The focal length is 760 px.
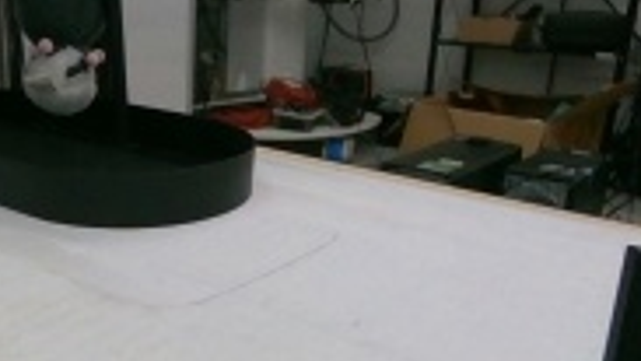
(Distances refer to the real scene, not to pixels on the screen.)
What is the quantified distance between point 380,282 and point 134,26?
2.226m

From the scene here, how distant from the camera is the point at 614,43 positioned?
9.310ft

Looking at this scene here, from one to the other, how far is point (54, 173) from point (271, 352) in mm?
175

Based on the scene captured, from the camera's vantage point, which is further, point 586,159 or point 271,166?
point 586,159

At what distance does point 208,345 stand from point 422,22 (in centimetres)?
330.6

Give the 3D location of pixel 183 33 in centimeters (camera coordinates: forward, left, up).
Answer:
(259.2, 46.5, 49.8)

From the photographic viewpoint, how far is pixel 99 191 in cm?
38.1

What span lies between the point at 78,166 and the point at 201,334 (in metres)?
0.251

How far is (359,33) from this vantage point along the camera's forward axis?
142.62 inches

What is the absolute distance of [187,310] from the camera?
0.990 feet

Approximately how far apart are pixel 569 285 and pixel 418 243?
0.237ft

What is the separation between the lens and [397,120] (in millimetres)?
3362

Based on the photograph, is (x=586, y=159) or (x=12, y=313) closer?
(x=12, y=313)

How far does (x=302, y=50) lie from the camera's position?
10.932 ft

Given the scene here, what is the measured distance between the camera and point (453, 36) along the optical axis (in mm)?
3192

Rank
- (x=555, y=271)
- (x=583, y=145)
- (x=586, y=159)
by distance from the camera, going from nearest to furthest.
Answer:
(x=555, y=271), (x=586, y=159), (x=583, y=145)

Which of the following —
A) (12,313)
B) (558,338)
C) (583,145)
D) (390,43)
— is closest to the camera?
(12,313)

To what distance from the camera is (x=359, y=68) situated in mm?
3627

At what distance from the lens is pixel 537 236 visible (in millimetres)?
422

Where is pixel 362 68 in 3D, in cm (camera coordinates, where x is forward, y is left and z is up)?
(361.8, -17.0, 50.0)

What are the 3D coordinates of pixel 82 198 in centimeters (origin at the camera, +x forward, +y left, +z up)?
(38.2, 12.3, -0.8)

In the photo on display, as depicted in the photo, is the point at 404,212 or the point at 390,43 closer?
the point at 404,212

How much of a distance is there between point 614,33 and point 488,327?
2723 mm
